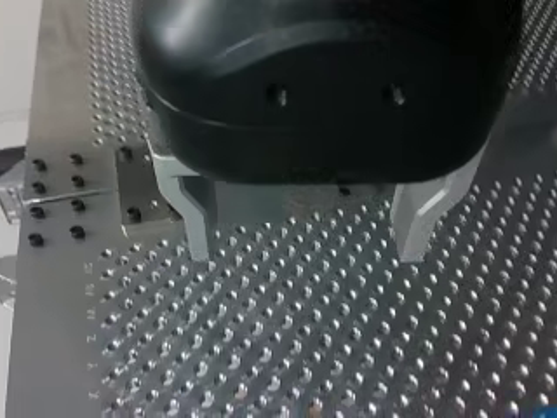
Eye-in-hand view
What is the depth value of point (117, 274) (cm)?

I'd estimate 36.9 cm.

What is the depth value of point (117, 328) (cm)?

I'd estimate 33.8 cm.

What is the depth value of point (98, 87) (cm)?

I'd estimate 54.4 cm.

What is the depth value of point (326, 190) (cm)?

I'd estimate 43.9 cm.

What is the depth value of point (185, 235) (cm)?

I'd estimate 39.7 cm.

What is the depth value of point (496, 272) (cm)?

I'd estimate 38.1 cm.

